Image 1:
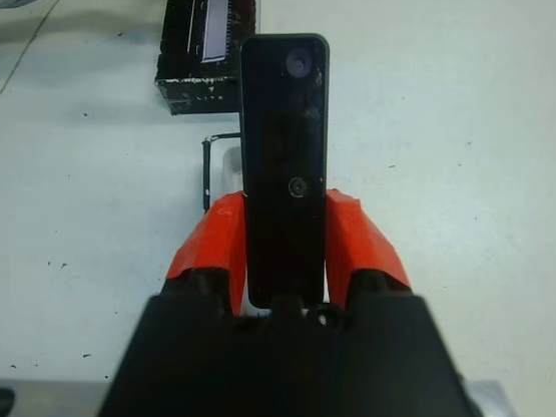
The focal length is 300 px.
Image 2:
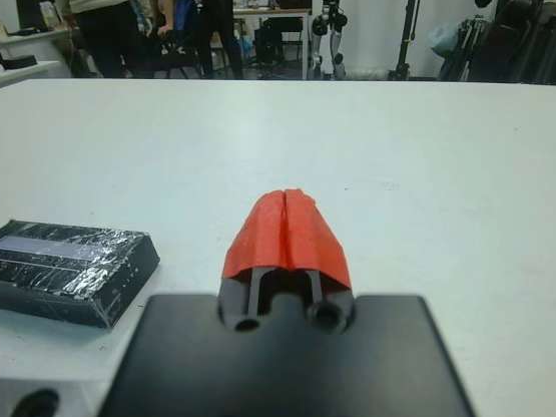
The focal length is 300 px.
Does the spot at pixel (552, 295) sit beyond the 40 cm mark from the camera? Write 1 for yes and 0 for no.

0

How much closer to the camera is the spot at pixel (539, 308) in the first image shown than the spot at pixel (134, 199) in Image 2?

14 cm

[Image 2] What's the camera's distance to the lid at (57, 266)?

17 cm

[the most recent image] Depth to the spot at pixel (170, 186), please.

30 cm

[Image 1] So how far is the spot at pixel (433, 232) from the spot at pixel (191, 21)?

18 cm

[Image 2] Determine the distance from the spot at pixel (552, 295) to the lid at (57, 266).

29 cm

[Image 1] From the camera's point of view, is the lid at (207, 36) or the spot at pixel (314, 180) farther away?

the lid at (207, 36)

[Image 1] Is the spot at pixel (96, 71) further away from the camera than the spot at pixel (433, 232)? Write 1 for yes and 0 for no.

1

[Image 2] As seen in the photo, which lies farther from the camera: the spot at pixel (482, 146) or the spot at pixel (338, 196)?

the spot at pixel (482, 146)

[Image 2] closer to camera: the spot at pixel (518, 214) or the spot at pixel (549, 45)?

the spot at pixel (518, 214)

